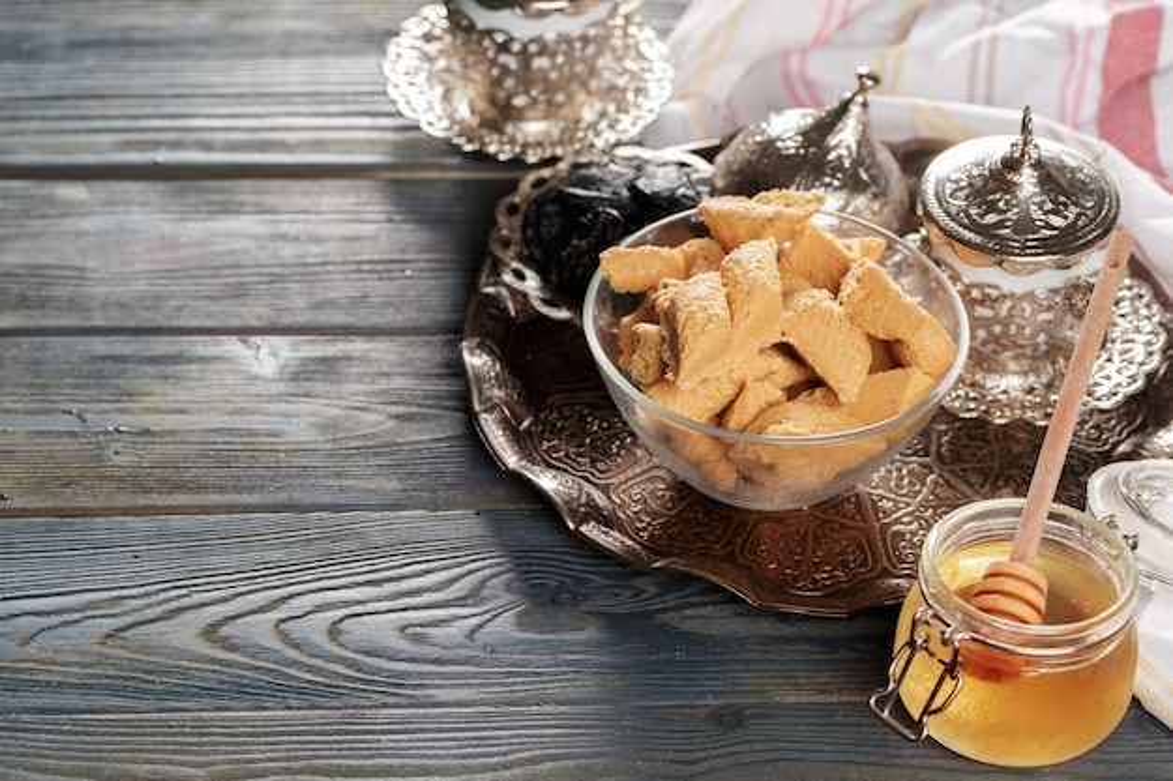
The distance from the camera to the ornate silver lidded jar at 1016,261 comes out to 79.8 centimeters.
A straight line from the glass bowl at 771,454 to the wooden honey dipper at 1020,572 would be 9.1 centimeters long.
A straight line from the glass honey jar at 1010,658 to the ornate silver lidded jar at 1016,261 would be 16.7 centimeters long.
